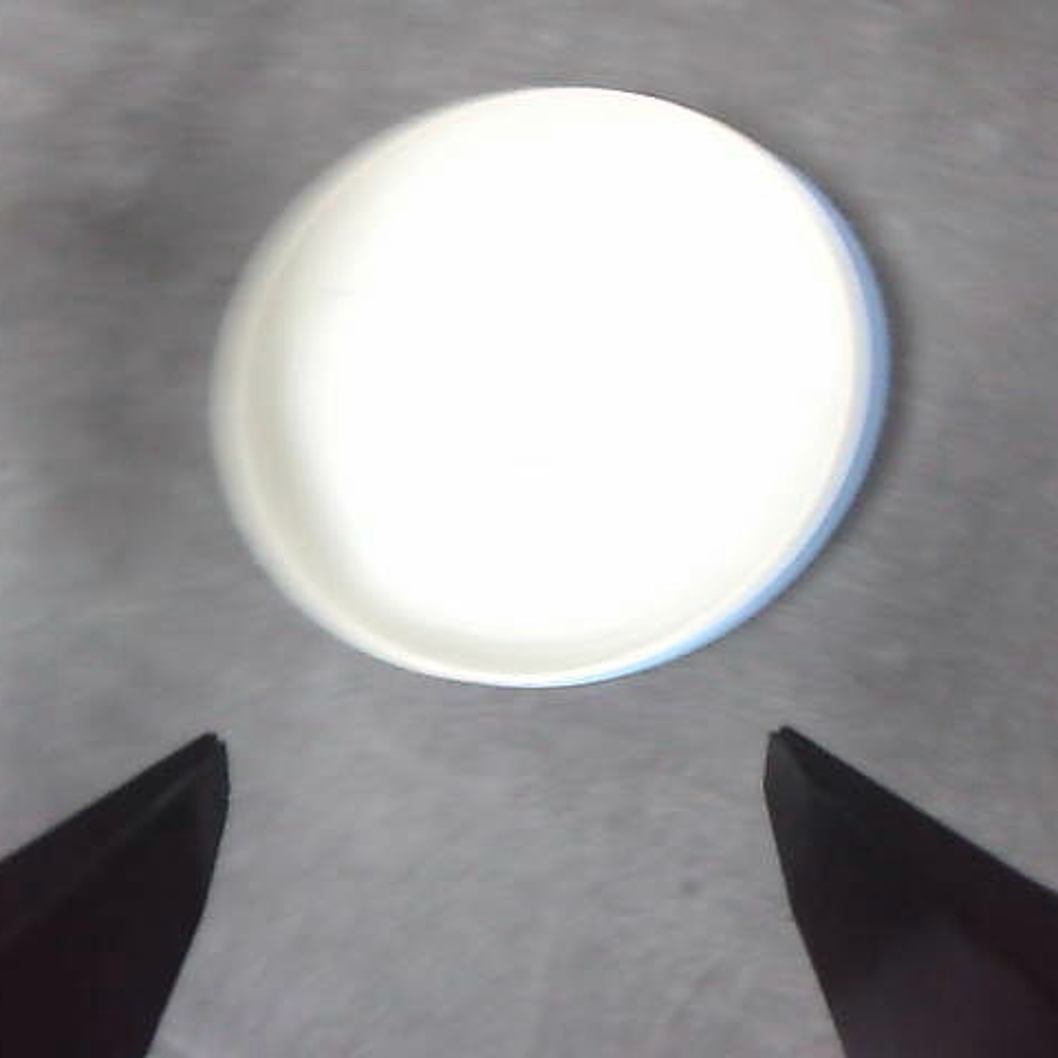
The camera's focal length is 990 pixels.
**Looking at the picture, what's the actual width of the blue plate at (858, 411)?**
24.2 centimeters

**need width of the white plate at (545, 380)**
24.2 centimeters

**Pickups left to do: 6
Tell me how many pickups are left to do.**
6 pickups

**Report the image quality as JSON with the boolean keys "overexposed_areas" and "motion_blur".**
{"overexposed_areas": true, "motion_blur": true}

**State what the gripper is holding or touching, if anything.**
Nothing

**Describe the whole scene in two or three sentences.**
A round, shallow dish with a bright white inside and a light blue outer side sits on a mottled grey surface. Two dark, tapered gripper fingers reach in from the lower left and lower right corners.

